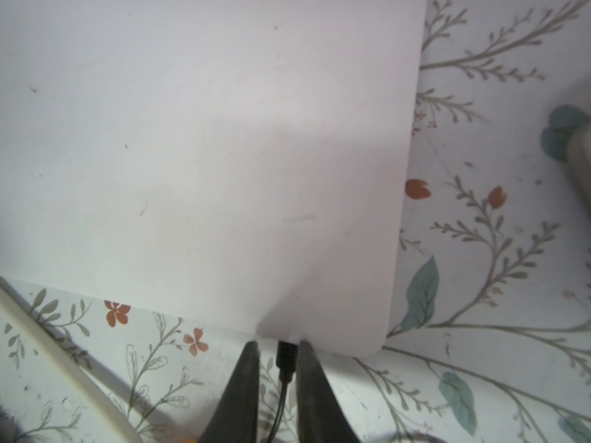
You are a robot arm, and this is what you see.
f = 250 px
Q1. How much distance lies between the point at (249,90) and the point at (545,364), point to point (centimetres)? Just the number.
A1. 14.4

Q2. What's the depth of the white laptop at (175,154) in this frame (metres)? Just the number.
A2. 0.095

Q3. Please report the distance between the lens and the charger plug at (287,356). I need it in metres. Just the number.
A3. 0.101

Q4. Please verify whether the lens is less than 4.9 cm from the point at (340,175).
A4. no

